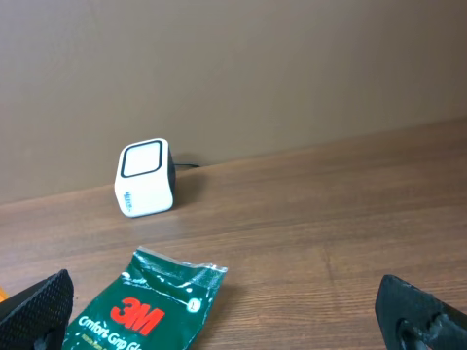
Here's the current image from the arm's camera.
### The teal packet is the target. How far do I shift sideways and vertically to align? No need to be exact. Say it as you would aloud.
left: seventy-eight millimetres and down: one hundred eighty-three millimetres

### Ignoring left-right and up-down, how far ahead of the fingers along the approach axis is the teal packet? No need to be exact. Say it as you would aloud.
one hundred fifty millimetres

